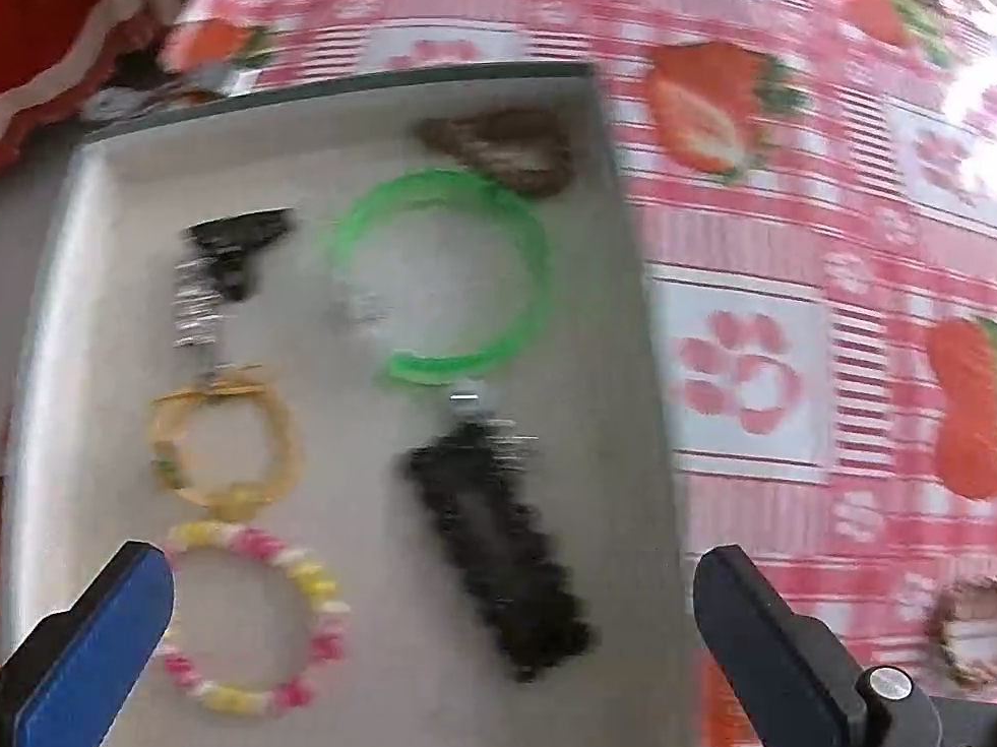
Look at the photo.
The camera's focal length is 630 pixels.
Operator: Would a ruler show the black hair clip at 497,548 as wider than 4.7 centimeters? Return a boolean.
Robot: false
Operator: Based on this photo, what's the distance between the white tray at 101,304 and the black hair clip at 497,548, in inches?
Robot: 7.2 inches
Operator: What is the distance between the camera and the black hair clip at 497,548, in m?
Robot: 0.181 meters
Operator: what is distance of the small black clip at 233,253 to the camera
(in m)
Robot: 0.217 meters
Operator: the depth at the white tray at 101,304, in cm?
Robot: 23.4 centimeters
